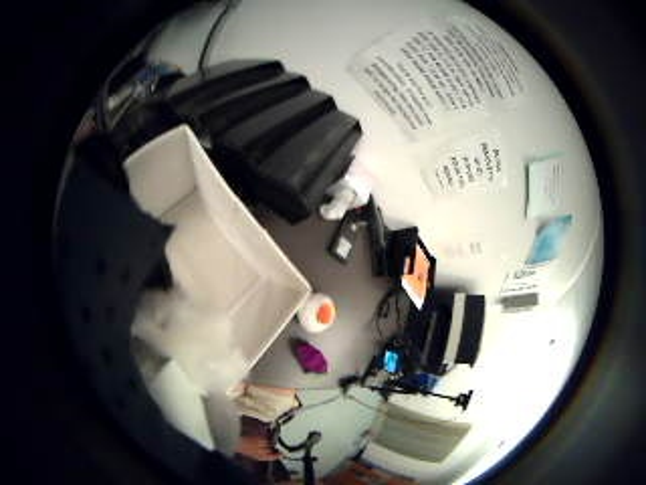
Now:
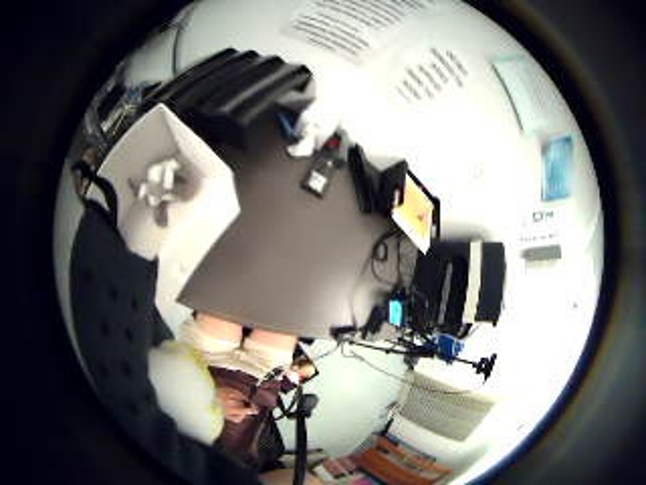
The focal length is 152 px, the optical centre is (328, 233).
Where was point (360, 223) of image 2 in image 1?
[371, 285]
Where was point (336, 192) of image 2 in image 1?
[356, 257]
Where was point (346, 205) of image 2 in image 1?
[362, 268]
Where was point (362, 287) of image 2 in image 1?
[366, 342]
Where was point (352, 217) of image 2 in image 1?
[366, 280]
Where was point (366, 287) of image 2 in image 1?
[369, 342]
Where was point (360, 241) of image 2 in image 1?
[370, 302]
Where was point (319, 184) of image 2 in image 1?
[346, 251]
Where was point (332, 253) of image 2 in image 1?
[346, 316]
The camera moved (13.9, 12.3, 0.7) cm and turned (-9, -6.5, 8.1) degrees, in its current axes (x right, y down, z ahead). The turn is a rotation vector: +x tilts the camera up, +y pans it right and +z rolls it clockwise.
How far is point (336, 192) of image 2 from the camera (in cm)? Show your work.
Same point in image 1: (356, 257)
Lens distortion: small
Without the rotation = (356, 257) rotated by (9, 6.5, -8.1) degrees = (375, 228)
Disparity in x = 375 − 336 = 39 px
Pixels from centre = 375 − 328 = 47 px
Depth = (focal length × move right − pixels from centre × move ahead) / disparity = (152 × 13.9 − 47 × 0.7) / 39 = (2112.8 − 32.9) / 39 = 2079.9 / 39 = 53.3 cm
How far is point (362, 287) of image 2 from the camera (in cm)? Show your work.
Same point in image 1: (366, 342)
Lens distortion: too large to triangulate
Estimated depth ≈ 54.0 cm
